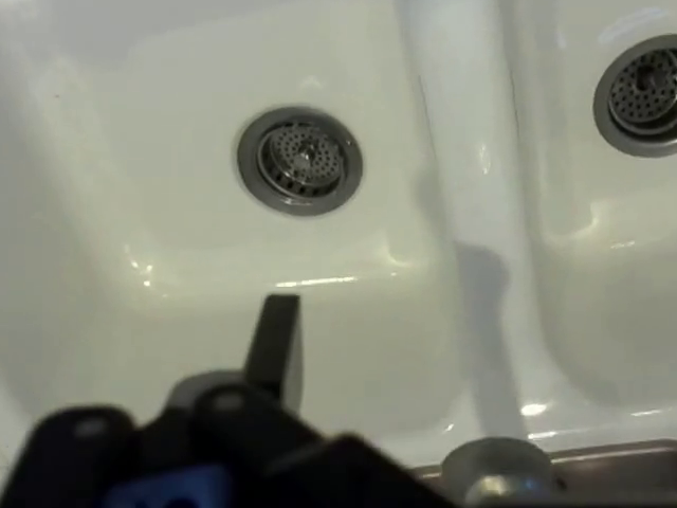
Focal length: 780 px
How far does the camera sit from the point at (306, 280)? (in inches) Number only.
30.4
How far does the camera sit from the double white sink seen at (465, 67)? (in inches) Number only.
18.0
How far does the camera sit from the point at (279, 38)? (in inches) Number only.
24.9
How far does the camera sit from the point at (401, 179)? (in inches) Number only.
27.8
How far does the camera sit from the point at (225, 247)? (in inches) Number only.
30.1
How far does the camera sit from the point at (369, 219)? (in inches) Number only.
28.9
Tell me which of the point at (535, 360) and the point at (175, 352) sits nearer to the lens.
point at (535, 360)
